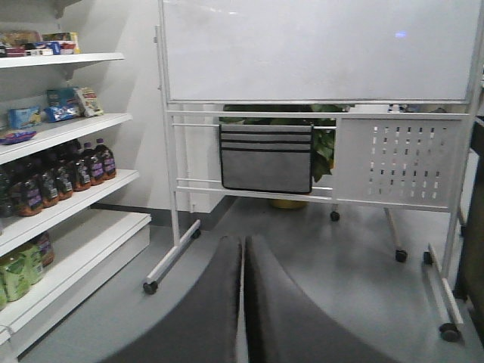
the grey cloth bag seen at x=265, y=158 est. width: 38.8 cm
